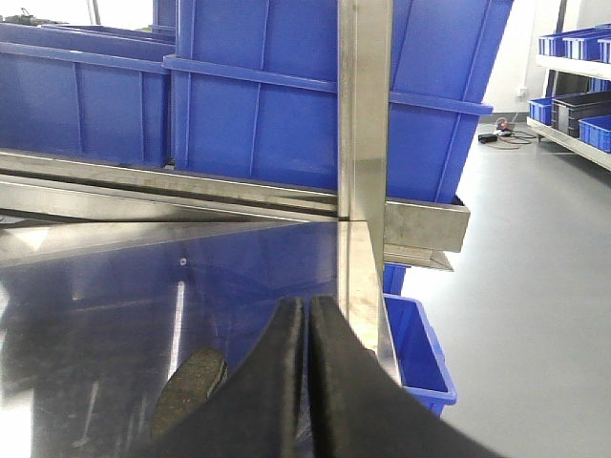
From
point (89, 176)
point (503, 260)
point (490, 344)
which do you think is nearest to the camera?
point (89, 176)

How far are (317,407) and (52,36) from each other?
83.0cm

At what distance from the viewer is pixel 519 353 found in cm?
155.8

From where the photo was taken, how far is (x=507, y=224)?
251.0 centimetres

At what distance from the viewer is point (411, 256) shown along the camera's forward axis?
0.726 meters

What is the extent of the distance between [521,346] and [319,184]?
1218mm

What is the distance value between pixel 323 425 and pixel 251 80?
62.3 cm

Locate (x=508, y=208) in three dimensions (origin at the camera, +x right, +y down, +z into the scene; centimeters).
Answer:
(117.2, -3.1, 272.2)

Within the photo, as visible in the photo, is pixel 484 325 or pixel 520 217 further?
pixel 520 217

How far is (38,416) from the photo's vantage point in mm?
324

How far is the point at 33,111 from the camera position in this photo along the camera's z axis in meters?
0.743

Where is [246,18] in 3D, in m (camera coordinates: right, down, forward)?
(-0.078, -0.265, 0.641)

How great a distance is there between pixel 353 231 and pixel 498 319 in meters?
1.352

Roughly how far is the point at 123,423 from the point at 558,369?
1.515m

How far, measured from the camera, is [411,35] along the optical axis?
636 millimetres

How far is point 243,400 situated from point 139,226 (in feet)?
1.981

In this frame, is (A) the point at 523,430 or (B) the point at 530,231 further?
(B) the point at 530,231

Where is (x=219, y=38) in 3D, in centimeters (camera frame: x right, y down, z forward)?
(-11.7, -24.2, 65.2)

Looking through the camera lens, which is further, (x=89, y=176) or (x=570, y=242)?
(x=570, y=242)

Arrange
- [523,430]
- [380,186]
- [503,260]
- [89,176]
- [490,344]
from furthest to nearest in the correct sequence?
[503,260], [490,344], [523,430], [89,176], [380,186]

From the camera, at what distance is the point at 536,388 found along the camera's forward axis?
140.6cm

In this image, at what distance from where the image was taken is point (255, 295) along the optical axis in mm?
468

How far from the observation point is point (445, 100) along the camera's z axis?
648 mm
